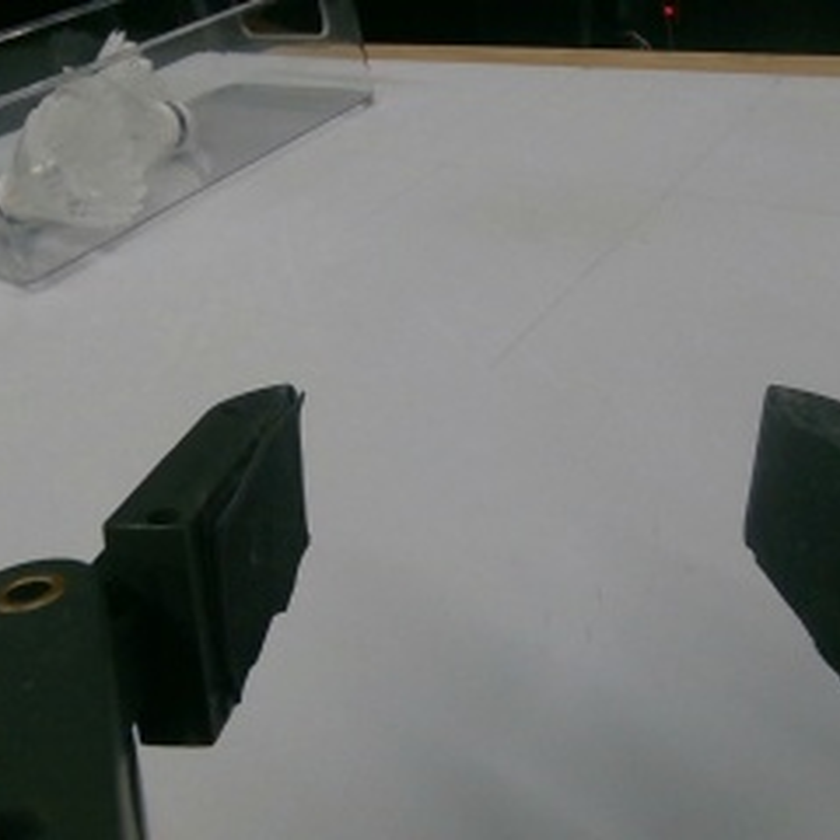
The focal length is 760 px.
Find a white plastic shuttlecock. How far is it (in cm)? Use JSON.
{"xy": [106, 127], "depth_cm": 34.5}
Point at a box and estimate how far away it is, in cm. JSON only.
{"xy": [29, 138], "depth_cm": 32.0}
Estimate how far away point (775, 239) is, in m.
0.281
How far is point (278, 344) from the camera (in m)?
0.278
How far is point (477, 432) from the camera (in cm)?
22.4
